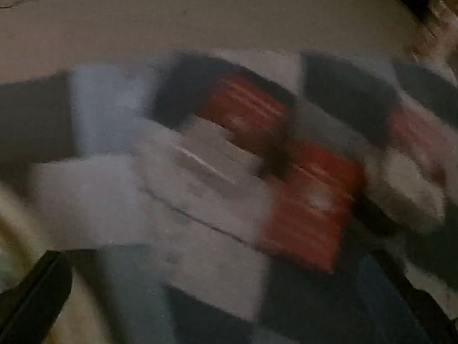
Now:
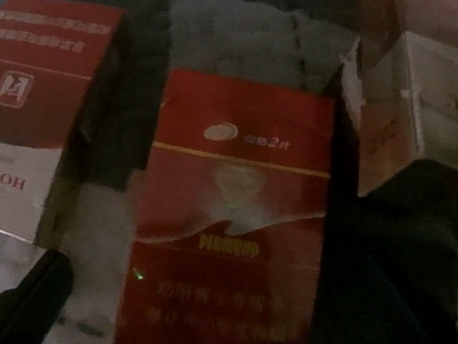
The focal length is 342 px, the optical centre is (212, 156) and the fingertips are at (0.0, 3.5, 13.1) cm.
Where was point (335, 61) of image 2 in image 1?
[362, 155]
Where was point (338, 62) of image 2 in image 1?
[364, 156]
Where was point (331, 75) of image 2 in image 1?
[359, 161]
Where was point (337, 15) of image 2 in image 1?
[371, 134]
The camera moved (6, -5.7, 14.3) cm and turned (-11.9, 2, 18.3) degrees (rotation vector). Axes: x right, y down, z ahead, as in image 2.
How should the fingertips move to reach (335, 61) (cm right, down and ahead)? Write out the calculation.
In image 1: (362, 155)
Lens distortion: too large to triangulate
Depth: about 14.7 cm
Right of the camera: about 5.7 cm
Down from the camera: about -4.4 cm
From the fingertips = (right, down, depth) - fingertips = (5.7, -4.4, 14.7) - (0.0, 3.5, 13.1) = (5.7, -7.9, 1.6) cm
Between the fingers? no
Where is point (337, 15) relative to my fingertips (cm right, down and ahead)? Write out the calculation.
In image 1: (371, 134)
Lens distortion: too large to triangulate
Depth: about 15.7 cm
Right of the camera: about 6.5 cm
Down from the camera: about -7.3 cm
From the fingertips = (right, down, depth) - fingertips = (6.5, -7.3, 15.7) - (0.0, 3.5, 13.1) = (6.5, -10.8, 2.6) cm
Between the fingers? no
